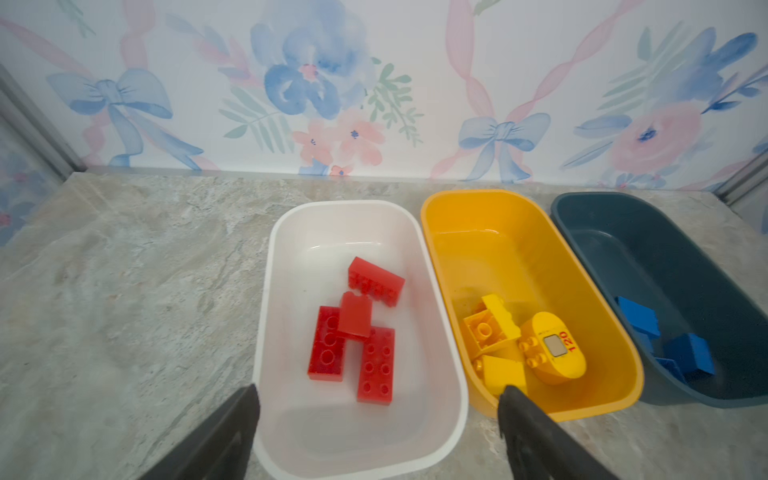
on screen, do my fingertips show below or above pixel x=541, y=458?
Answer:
above
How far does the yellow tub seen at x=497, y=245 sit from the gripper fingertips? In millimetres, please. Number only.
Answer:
339
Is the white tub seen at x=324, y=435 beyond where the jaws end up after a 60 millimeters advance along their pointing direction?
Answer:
yes
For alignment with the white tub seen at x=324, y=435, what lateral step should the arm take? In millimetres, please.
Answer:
45 to the left
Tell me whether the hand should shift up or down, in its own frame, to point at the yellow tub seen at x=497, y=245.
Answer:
down
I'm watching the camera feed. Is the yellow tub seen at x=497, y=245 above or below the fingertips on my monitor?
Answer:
above
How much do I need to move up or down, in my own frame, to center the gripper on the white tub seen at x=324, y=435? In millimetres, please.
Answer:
159 down
